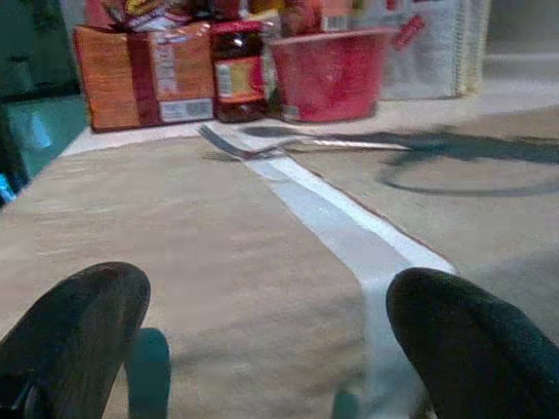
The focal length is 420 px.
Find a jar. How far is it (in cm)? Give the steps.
Pixel: (241, 102)
Endpoints: (235, 22), (242, 121)
Apparent size = √((242 − 235)² + (121 − 22)²) = 99 px
Physical size ≈ 10.3 cm
Depth = focal length × physical size / apparent size = 420 × 10.3 / 99 = 43.7 cm
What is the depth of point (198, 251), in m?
0.184
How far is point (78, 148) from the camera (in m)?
0.455
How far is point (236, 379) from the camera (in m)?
0.142
